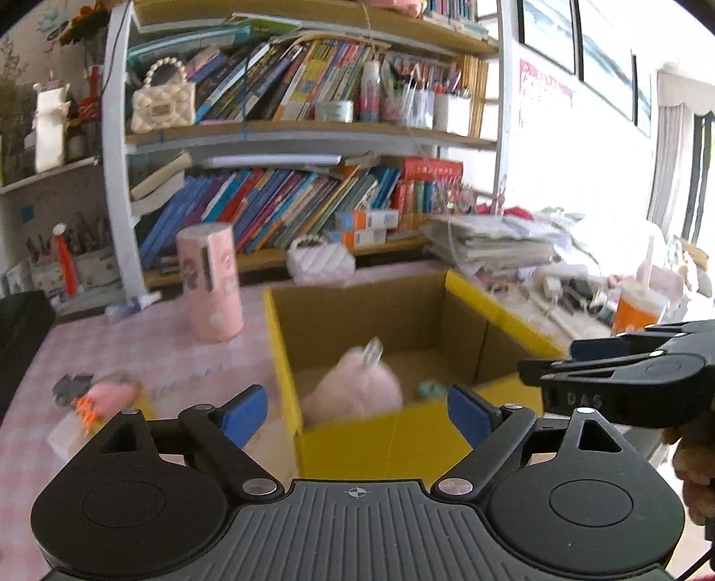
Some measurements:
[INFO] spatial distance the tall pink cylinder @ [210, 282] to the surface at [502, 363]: 38.1 cm.
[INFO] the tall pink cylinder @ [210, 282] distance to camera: 42.3 cm.
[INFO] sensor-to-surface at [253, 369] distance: 41.6 cm.
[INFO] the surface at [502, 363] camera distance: 33.9 cm.
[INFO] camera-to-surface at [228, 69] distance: 50.5 cm.
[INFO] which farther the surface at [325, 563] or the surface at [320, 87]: The surface at [320, 87].
